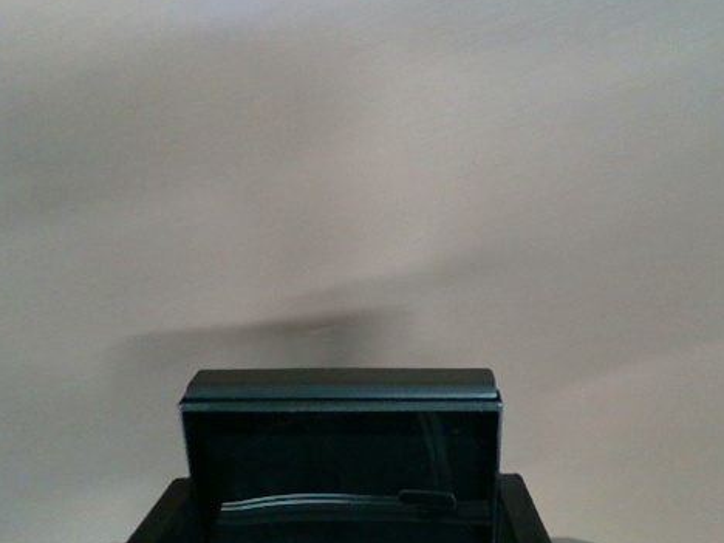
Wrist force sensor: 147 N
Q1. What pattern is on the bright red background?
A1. The background is pale beige-grey, not red, and has no pattern.

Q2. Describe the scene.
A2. A dark, glossy, box-like part with a rounded top edge juts into view from the bottom of the image. Behind it is a plain, pale beige-grey surface with soft, blurry shadows across it. Nothing else stands out clearly.

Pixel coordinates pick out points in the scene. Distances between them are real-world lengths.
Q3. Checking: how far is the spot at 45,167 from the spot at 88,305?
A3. 3.9cm.

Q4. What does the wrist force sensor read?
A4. The wrist force sensor reads 147 N.

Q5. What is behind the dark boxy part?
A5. A plain pale surface with soft shadows is behind it.

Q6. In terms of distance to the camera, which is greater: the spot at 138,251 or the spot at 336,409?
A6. The spot at 138,251.

